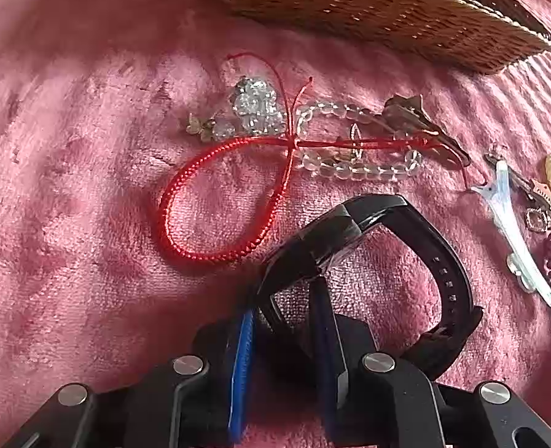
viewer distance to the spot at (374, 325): 12.9 cm
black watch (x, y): (382, 260)
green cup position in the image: not in view
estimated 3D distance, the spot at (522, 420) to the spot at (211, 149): 13.6 cm
